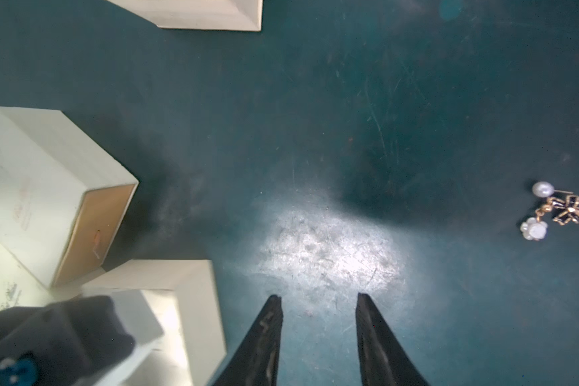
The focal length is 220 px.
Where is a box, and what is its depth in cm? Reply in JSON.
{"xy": [177, 6], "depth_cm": 12.0}
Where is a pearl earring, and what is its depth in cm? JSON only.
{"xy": [567, 207], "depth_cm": 12.0}
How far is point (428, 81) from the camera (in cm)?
12.7
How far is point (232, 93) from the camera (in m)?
0.152
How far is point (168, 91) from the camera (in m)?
0.162
